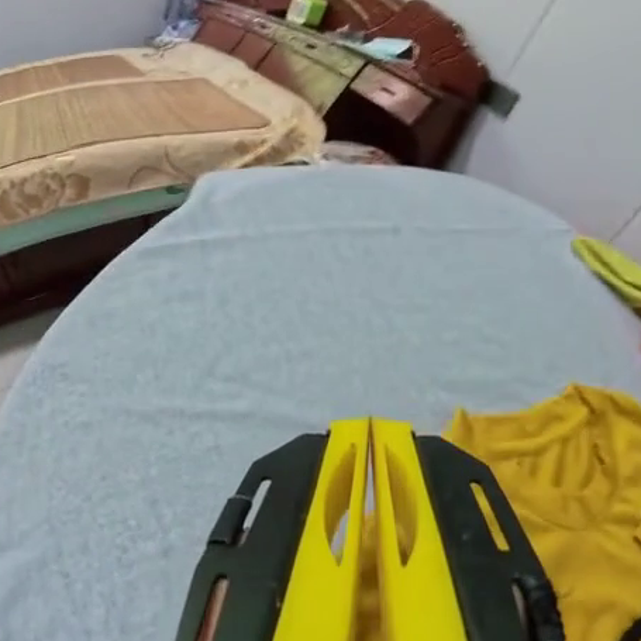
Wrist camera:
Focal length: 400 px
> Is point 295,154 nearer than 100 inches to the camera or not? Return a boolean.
True
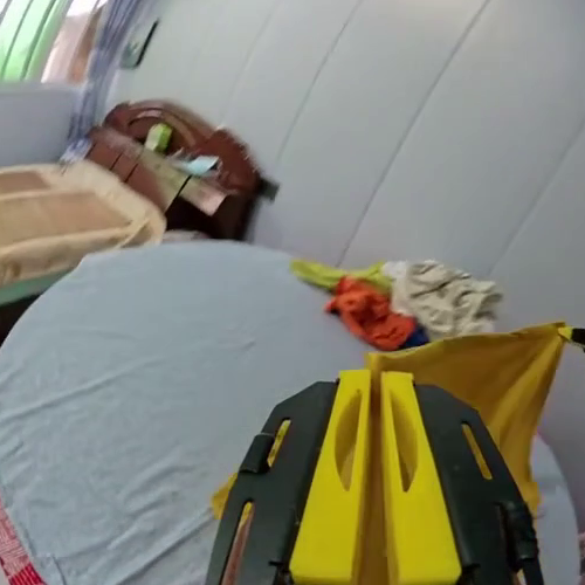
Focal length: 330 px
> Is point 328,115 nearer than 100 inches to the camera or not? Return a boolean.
True
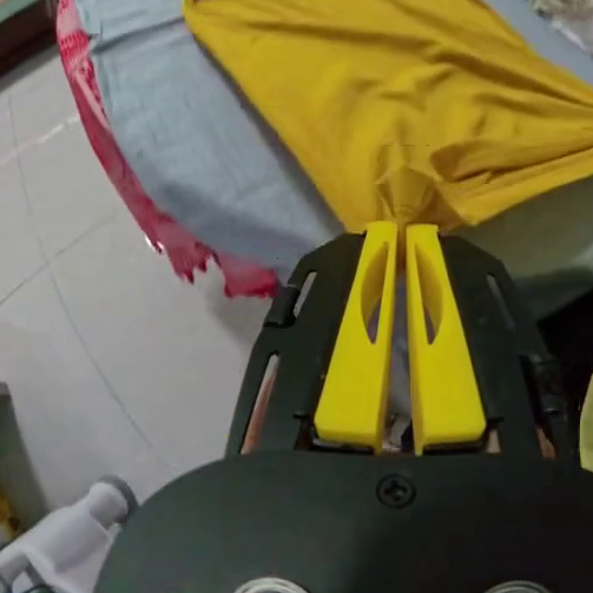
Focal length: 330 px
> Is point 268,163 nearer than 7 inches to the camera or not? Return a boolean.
False
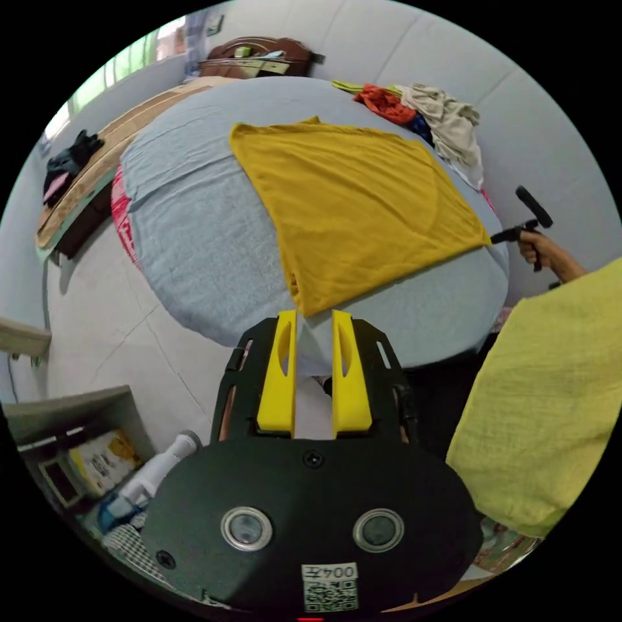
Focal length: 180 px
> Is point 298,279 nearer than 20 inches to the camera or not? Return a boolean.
True
